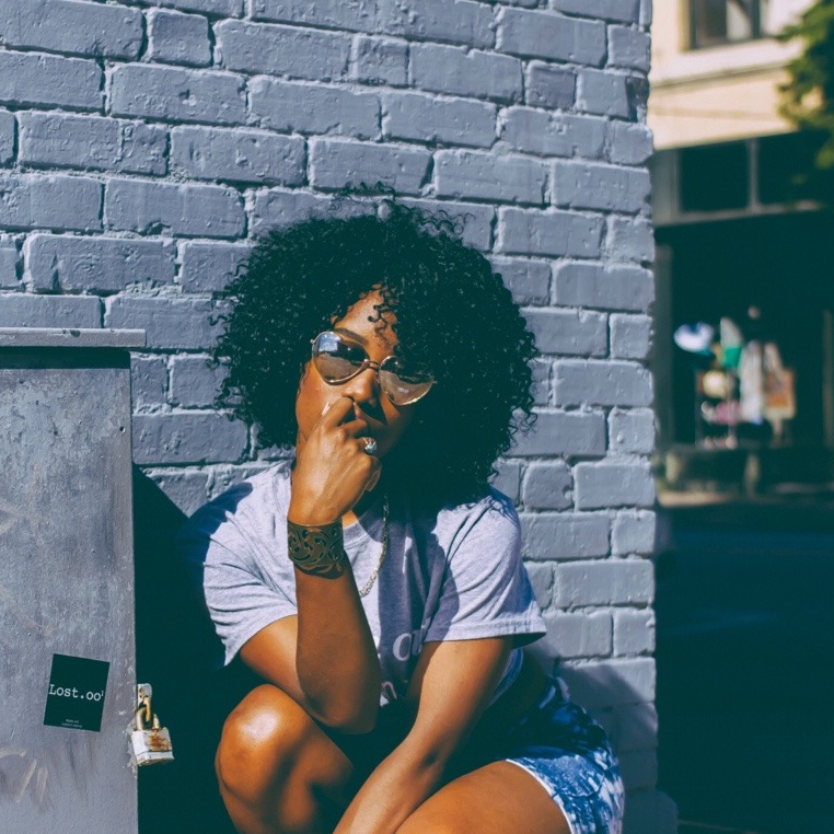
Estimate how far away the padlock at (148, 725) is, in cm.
265.2
